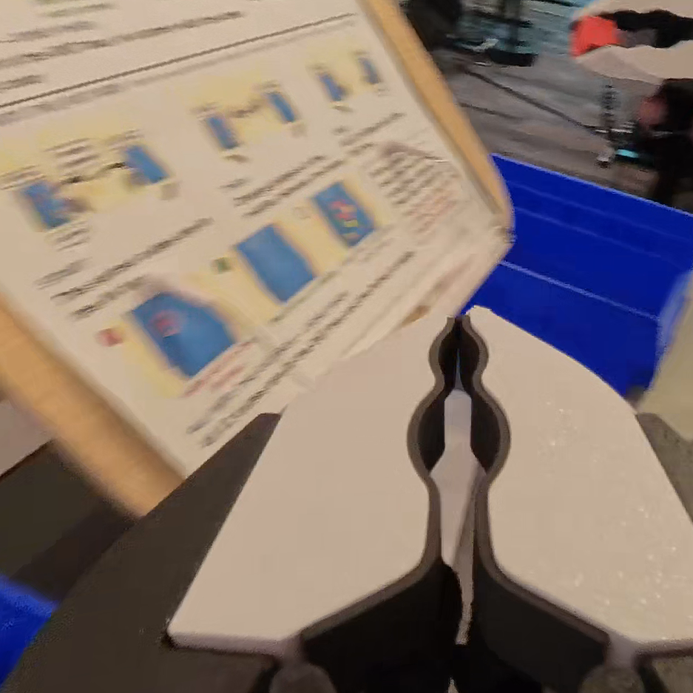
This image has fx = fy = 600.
Input: Which of the two, the red cube located at x=593, y=34 or the tilted instruction sheet located at x=70, y=86, is further from the camera?
Output: Seen from the camera, of the red cube located at x=593, y=34 and the tilted instruction sheet located at x=70, y=86 the further one is the red cube.
Input: Can you tell if the open blue box located at x=593, y=263 is closer to the camera than the spot at pixel x=588, y=76?
Output: Yes.
Input: If you stretched a string from the open blue box located at x=593, y=263 straight to the spot at pixel x=100, y=578, how long would it be?
Output: The actual distance between the open blue box located at x=593, y=263 and the spot at pixel x=100, y=578 is close to 661 millimeters.
Input: Is the spot at pixel x=431, y=310 set back farther from the camera than the spot at pixel x=100, y=578?
Output: Yes.
Input: how far away is the spot at pixel x=6, y=41 from the camera in this shot
Output: In camera coordinates, the spot at pixel x=6, y=41 has a depth of 239 millimeters.
Input: Could you estimate how far the spot at pixel x=569, y=147 is from the camera?
Output: From the look of it, the spot at pixel x=569, y=147 is 2890 millimeters from the camera.
Input: how far away is the spot at pixel x=138, y=234 from the camera in this shot
Output: The distance between the camera and the spot at pixel x=138, y=234 comes out to 245 millimeters.
